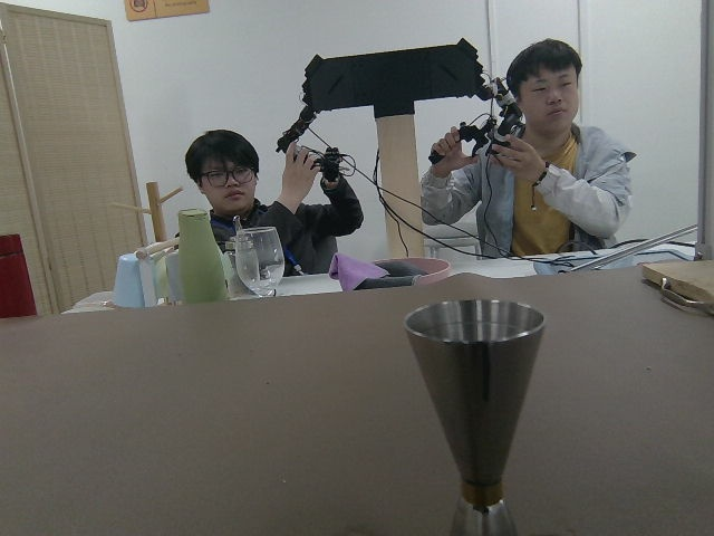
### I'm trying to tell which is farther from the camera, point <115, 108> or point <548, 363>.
Point <115, 108>

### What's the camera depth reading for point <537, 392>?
Roughly 37 centimeters

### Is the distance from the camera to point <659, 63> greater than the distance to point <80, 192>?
Yes

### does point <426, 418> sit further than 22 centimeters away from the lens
Yes

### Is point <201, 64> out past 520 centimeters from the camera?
No

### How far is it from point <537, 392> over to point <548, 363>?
Roughly 6 centimeters

